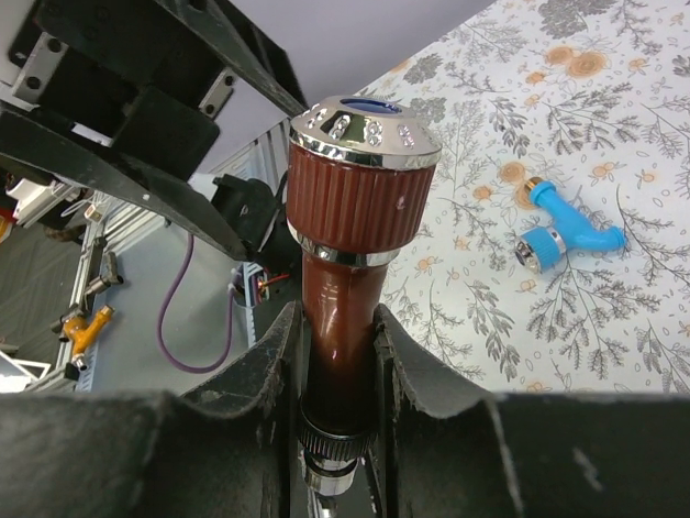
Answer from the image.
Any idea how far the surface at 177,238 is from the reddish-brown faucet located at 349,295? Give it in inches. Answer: 29.4 inches
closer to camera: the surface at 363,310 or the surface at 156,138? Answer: the surface at 363,310
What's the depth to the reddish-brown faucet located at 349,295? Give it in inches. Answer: 4.5 inches
